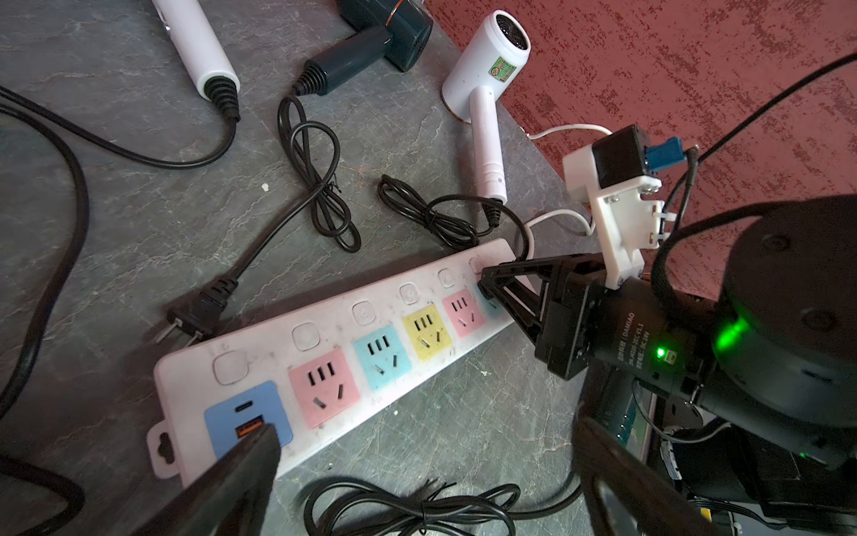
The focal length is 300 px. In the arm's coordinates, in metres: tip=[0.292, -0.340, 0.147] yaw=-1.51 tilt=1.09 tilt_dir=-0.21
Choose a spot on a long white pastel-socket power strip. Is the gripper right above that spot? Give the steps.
Long white pastel-socket power strip: at (314, 369)
Where the gripper would land: (328, 451)
Error right in the image: about -0.023 m
Error up in the image: about 0.040 m
Image right, in the arm's axes = (cos(yaw), sin(yaw)) = (cos(-1.51), sin(-1.51)) = (0.061, -0.998)
Image up, in the arm's axes = (-sin(yaw), cos(yaw)) = (0.998, 0.061)
Move = error right * image right + error up * image up = -0.023 * (0.061, -0.998) + 0.040 * (0.998, 0.061) = (0.039, 0.025) m
New position = tip + move = (0.292, -0.340) + (0.039, 0.025) = (0.331, -0.315) m
Length of the move = sqrt(0.039^2 + 0.025^2) = 0.046 m
Lined up (within 0.02 m)? 0.046 >= 0.02, so no
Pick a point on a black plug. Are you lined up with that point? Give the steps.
Black plug: at (194, 317)
Where the gripper would land: (328, 451)
Error right in the image: about -0.094 m
Error up in the image: about 0.065 m
Image right, in the arm's axes = (cos(yaw), sin(yaw)) = (cos(-1.51), sin(-1.51)) = (0.061, -0.998)
Image up, in the arm's axes = (-sin(yaw), cos(yaw)) = (0.998, 0.061)
Move = error right * image right + error up * image up = -0.094 * (0.061, -0.998) + 0.065 * (0.998, 0.061) = (0.059, 0.098) m
New position = tip + move = (0.292, -0.340) + (0.059, 0.098) = (0.351, -0.242) m
Length of the move = sqrt(0.059^2 + 0.098^2) = 0.114 m
Lined up (within 0.02 m)? 0.114 >= 0.02, so no
